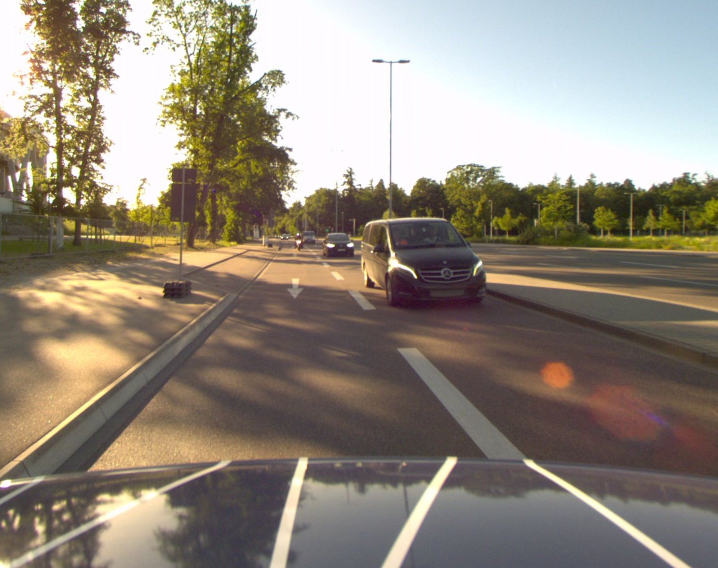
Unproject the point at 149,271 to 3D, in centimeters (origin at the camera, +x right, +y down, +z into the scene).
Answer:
(-814, -45, 1609)

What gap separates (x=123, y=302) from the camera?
9.31 m

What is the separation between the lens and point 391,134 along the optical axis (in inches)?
1069

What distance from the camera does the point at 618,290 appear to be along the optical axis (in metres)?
12.4

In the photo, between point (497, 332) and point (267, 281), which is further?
point (267, 281)

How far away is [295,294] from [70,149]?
24085 mm

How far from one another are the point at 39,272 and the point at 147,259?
7.65m

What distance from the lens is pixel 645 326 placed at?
7.29 metres

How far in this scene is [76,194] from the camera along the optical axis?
30.6 meters

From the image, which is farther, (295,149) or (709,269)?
(295,149)

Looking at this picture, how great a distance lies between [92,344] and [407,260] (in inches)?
241

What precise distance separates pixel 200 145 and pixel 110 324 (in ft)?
94.0

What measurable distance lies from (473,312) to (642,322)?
8.92 ft

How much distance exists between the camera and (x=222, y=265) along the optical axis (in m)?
21.0

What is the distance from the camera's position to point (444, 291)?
9.30 m

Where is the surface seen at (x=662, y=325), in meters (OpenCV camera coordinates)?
(4.44, 0.57, 7.30)

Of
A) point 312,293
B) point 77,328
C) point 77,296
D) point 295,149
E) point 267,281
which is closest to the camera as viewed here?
point 77,328

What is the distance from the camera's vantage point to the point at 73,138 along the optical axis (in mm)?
29208

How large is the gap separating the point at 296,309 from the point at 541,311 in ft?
15.9

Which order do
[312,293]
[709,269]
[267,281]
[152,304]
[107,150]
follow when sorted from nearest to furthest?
[152,304], [312,293], [267,281], [709,269], [107,150]

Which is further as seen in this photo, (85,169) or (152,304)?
(85,169)

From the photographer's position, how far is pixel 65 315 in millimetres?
7661

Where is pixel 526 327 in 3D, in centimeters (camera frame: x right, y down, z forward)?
(279, 69, 807)
